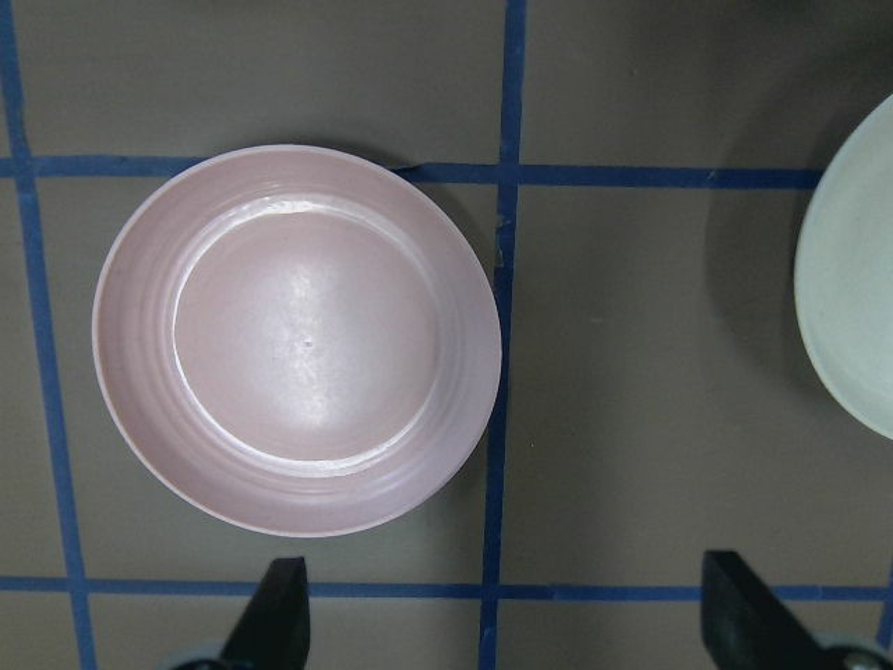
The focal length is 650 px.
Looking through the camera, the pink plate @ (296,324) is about 34.3cm away.
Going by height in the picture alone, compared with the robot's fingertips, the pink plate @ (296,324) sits higher.
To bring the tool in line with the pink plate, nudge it left.
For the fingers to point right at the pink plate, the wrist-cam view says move up.
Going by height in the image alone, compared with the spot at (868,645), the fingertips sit higher.
